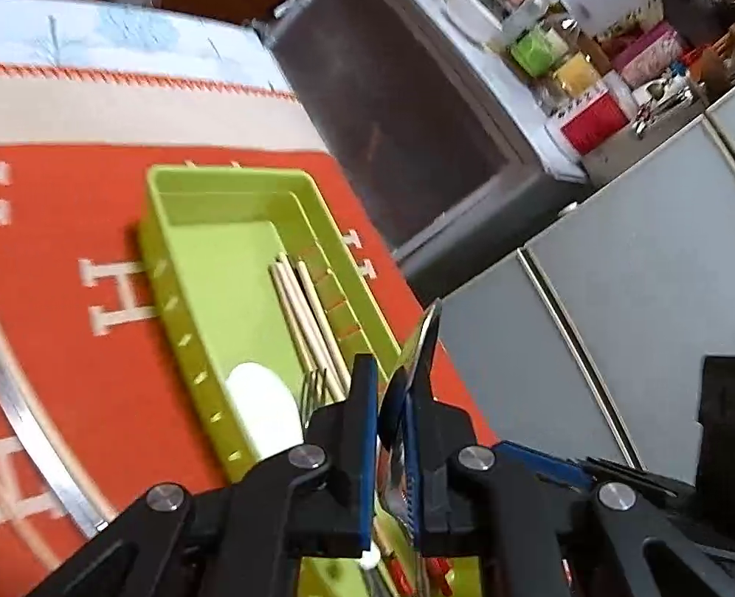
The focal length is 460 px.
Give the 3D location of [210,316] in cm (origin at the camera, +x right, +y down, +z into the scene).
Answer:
(-9.0, 1.1, 25.1)

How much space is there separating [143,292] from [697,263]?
0.598 metres

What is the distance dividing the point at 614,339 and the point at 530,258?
0.554ft

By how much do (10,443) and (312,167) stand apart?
1.036 ft

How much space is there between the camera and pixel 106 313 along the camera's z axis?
0.687ft

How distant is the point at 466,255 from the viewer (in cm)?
72.2

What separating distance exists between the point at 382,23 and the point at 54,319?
710 millimetres

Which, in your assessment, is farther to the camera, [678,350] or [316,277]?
[678,350]

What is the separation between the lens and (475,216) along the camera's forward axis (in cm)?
65.2

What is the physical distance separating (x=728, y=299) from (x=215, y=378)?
0.587 m

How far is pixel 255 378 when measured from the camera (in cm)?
23.9

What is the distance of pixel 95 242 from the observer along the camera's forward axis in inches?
8.69

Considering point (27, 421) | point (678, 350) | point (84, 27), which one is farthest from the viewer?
point (678, 350)

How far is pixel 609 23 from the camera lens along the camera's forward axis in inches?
26.19

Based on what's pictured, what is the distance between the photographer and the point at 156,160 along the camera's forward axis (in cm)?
27.4

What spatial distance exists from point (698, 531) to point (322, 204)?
280mm

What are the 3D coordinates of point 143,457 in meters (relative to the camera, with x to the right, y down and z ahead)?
(-0.106, 0.078, 0.190)

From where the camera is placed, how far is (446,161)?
0.665 m

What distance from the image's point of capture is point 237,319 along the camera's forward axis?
0.862 feet

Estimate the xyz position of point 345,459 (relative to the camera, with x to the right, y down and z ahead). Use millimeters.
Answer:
(-4, 29, 79)

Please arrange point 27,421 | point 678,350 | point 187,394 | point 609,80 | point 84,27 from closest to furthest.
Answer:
point 27,421 → point 187,394 → point 84,27 → point 678,350 → point 609,80

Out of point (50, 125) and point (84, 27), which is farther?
point (84, 27)
